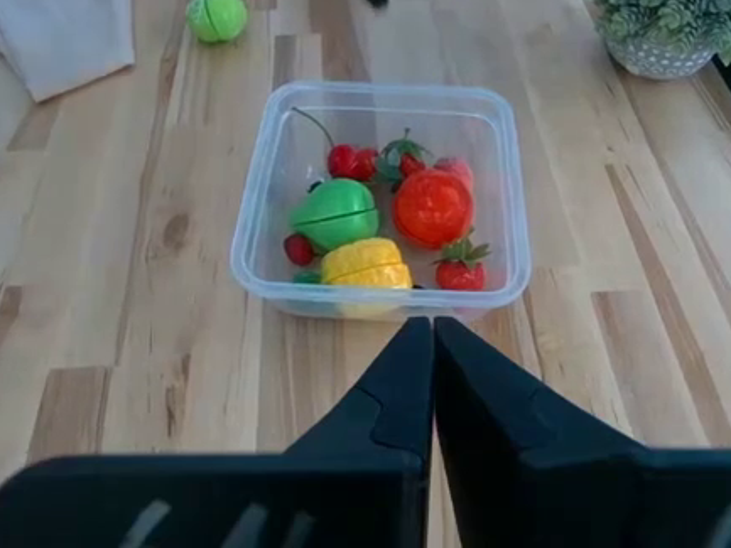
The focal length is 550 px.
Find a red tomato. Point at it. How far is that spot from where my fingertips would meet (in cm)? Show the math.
Where the fingertips would meet: pixel (434, 340), depth ≈ 10.9 cm
Red tomato: pixel (433, 199), depth ≈ 36.4 cm
Ahead = object depth − fingertip depth = 36.4 − 10.9 = 25.5 cm
Right of the fingertips ≈ 2.4 cm
Down from the fingertips ≈ -4.9 cm
Total distance = √(ahead² + right² + down²) = √(25.5² + 2.4² + (-4.9)²) = 26.1 cm
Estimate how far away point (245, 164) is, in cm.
43.4
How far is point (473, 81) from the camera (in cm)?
48.8
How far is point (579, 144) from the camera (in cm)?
44.8
